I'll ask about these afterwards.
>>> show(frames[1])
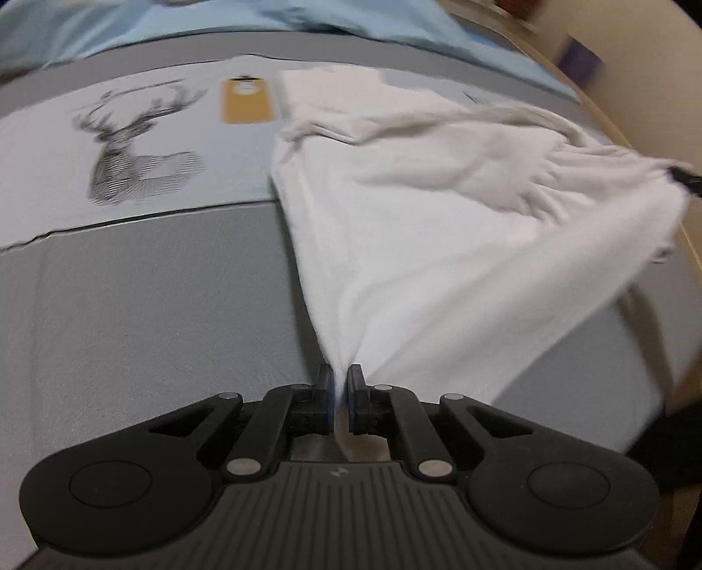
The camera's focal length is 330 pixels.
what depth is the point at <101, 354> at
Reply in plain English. It's roughly 18.9 cm from the lens.
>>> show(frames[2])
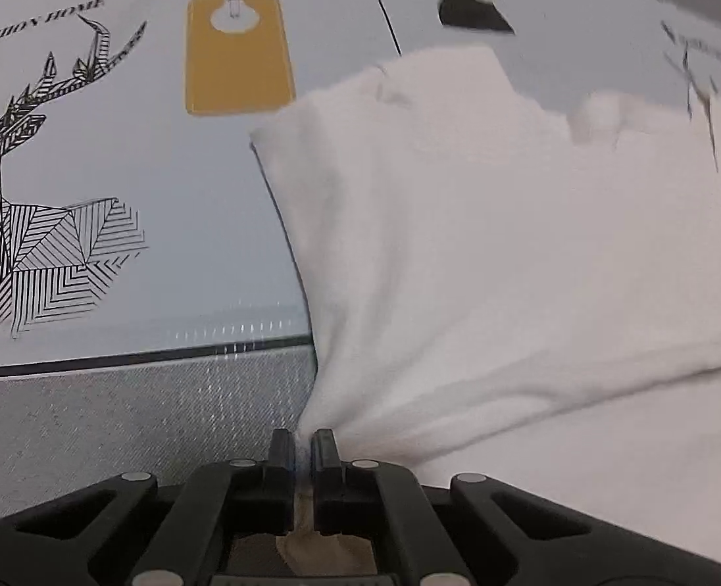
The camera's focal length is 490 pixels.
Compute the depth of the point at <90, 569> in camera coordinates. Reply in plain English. That's 5.6 cm.
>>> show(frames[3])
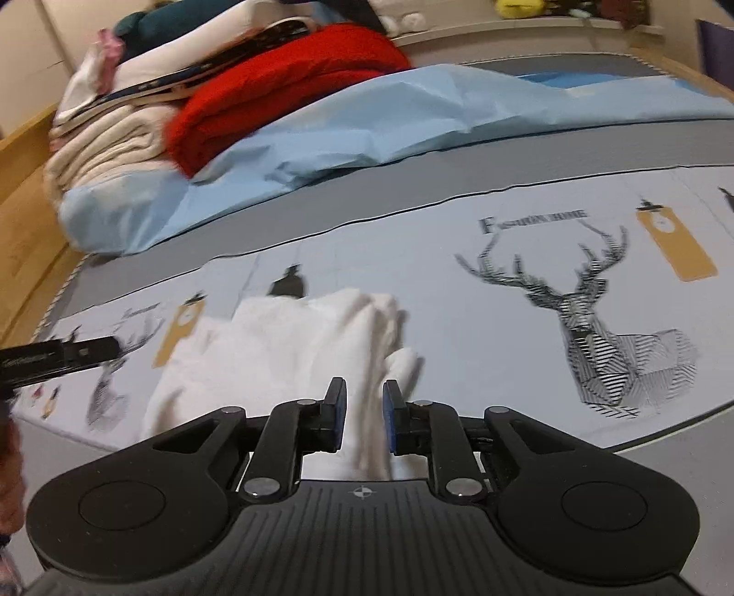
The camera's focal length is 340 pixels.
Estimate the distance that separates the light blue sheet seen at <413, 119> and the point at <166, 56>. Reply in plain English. 64.9 cm or so.
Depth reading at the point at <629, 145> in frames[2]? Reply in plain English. Somewhere near 27.9 cm.
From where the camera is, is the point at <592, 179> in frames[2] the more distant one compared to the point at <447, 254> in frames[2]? yes
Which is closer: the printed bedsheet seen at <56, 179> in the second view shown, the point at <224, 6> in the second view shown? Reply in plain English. The closer one is the printed bedsheet seen at <56, 179> in the second view shown.
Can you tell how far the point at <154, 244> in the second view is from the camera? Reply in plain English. Somewhere near 21.1 cm.
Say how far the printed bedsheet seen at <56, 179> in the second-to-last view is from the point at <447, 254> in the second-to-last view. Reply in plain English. I'd say 19.8 cm.
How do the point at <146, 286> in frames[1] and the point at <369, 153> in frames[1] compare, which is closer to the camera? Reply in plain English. That would be the point at <146, 286> in frames[1].
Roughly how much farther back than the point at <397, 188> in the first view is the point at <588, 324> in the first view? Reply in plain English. 4.1 cm farther.
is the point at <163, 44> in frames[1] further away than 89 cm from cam no
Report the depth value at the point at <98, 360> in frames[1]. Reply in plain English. 18.6 cm, roughly.
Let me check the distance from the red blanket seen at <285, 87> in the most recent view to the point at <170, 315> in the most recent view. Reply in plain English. Just about 45.4 cm.
